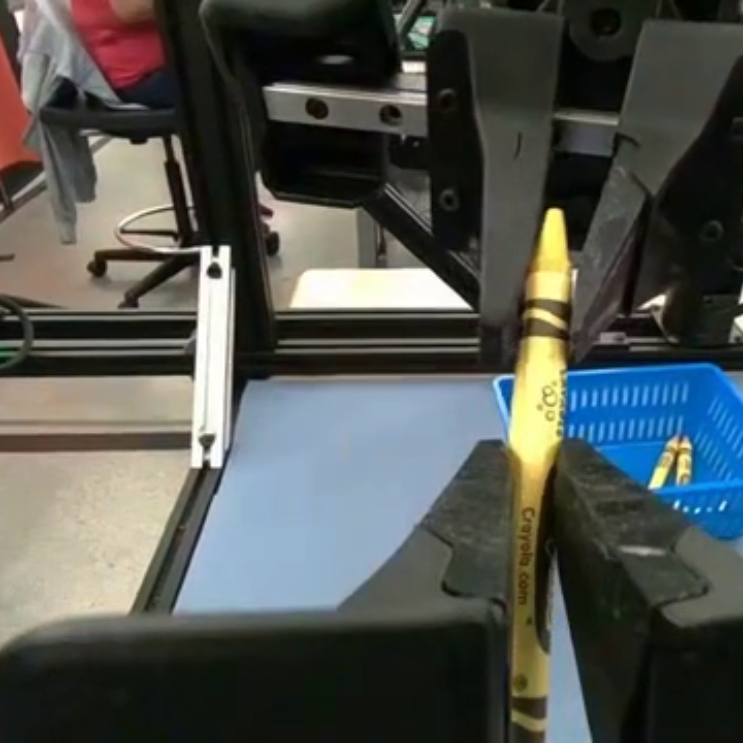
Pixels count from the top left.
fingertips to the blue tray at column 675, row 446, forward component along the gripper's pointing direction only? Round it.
31 cm

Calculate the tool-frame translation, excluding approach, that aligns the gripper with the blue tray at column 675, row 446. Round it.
13 cm to the right, 15 cm down

